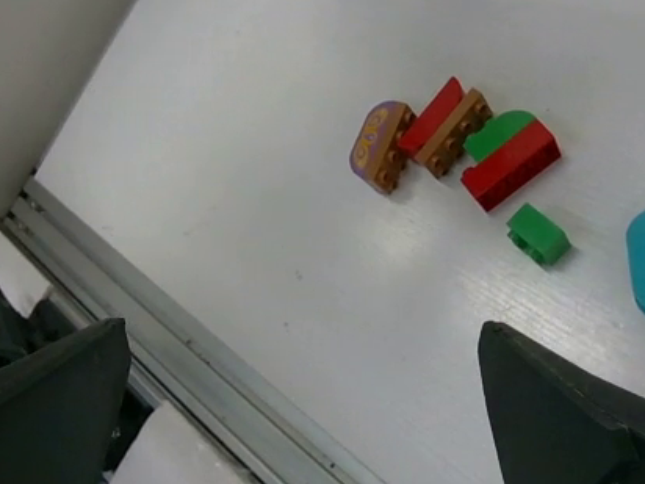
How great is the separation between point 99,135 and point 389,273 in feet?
1.291

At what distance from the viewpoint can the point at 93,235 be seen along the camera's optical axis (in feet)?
2.101

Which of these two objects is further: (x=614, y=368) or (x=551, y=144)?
(x=551, y=144)

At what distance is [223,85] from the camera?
0.602 m

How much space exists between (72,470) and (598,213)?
0.365 meters

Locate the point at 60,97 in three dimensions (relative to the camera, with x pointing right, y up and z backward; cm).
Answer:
(-31.9, 17.5, -74.8)

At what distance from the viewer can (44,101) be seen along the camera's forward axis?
2.422 feet

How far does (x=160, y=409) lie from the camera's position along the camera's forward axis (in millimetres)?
518

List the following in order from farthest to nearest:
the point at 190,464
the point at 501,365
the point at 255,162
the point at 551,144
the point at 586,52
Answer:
the point at 255,162
the point at 190,464
the point at 586,52
the point at 551,144
the point at 501,365

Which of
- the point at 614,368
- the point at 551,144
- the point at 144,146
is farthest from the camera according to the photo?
the point at 144,146

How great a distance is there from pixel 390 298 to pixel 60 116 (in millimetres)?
522

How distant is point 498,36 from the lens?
46.9 cm

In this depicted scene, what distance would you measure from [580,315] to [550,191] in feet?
0.284

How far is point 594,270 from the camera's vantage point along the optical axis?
387 millimetres

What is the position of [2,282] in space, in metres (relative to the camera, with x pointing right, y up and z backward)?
(-0.355, -0.045, -0.677)

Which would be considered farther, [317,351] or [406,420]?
[317,351]

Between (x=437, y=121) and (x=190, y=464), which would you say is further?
(x=190, y=464)

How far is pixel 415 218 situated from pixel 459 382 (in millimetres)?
125

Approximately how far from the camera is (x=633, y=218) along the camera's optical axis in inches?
15.15

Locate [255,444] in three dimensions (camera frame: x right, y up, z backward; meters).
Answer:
(-0.053, -0.160, -0.483)

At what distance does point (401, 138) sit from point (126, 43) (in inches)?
16.01

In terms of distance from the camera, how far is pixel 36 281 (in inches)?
25.52

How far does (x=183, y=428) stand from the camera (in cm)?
50.2
